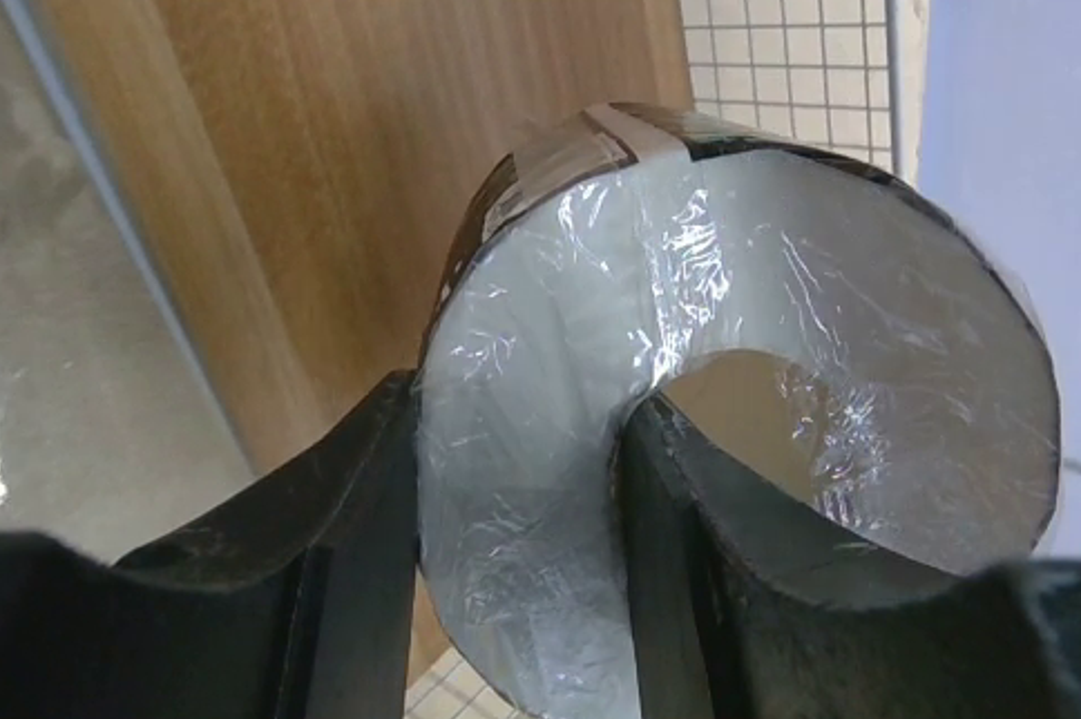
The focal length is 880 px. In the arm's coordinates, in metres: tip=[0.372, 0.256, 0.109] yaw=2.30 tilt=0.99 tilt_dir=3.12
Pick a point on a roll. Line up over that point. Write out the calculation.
Roll: pixel (648, 242)
Where the gripper would land: (269, 307)
Offset right in the picture ≈ -0.002 m
Offset up in the picture ≈ 0.029 m
Picture right, in the arm's axes = (cos(yaw), sin(yaw)) = (cos(2.30), sin(2.30)) = (-0.666, 0.746)
Picture up, in the arm's axes = (-sin(yaw), cos(yaw)) = (-0.746, -0.666)
Move = offset right × picture right + offset up × picture up = -0.002 × (-0.666, 0.746) + 0.029 × (-0.746, -0.666) = (-0.020, -0.021) m
Target = tip + move = (0.372, 0.256) + (-0.020, -0.021) = (0.352, 0.235) m
Distance to move = √((-0.020)² + (-0.021)²) = 0.029 m
Lined up already (within 0.02 m)? 0.029 ≥ 0.02, so no
